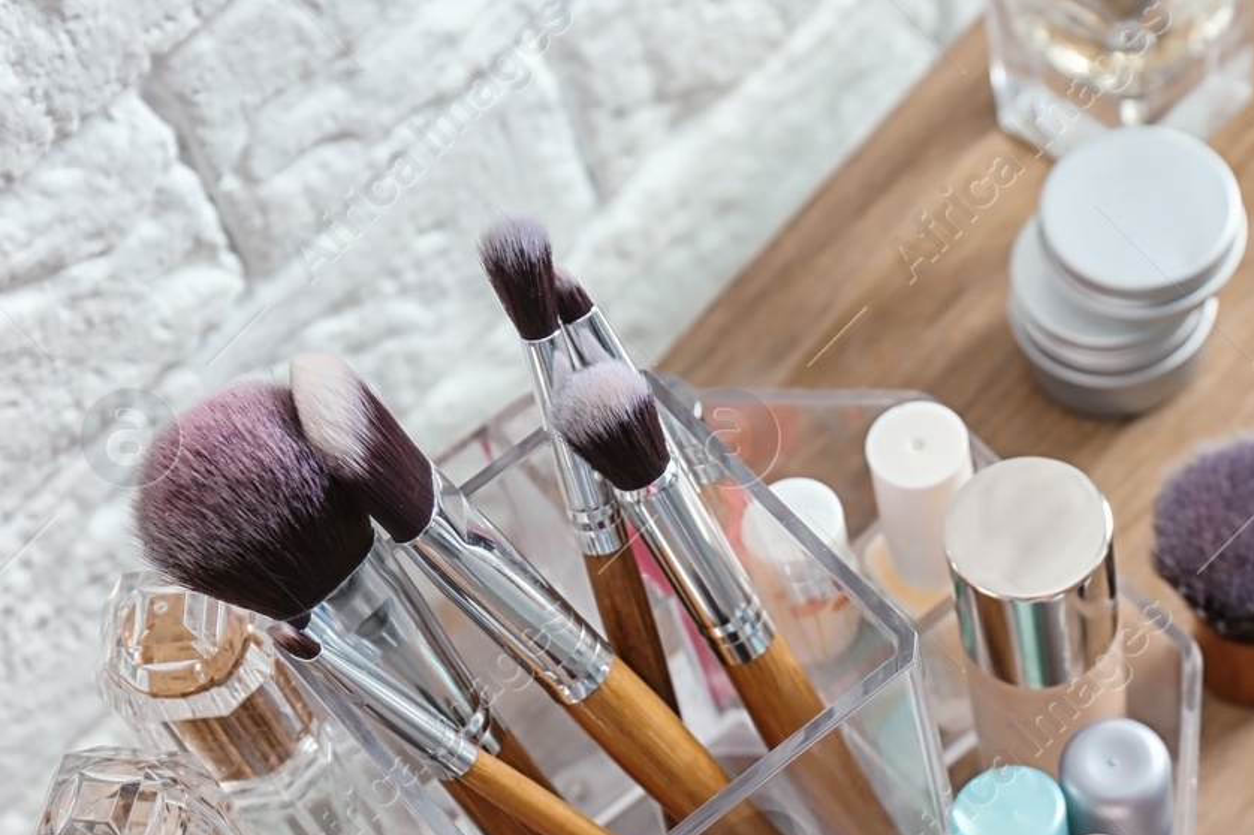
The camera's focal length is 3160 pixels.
**Question:** Estimate the distance from the camera to the small eyeshadow brush at (530,623). Give it in centimeters. Answer in JSON.
**Answer:** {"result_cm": 50}

**Question:** Give the depth of the angled makeup brush at (398,669) relative to the camera. Give it in centimeters. Answer in JSON.
**Answer:** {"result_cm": 49}

**Question:** What's the depth of the brush with purple bristles at (582,491) in this frame, in centimeters? Answer in JSON.
**Answer:** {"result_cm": 51}

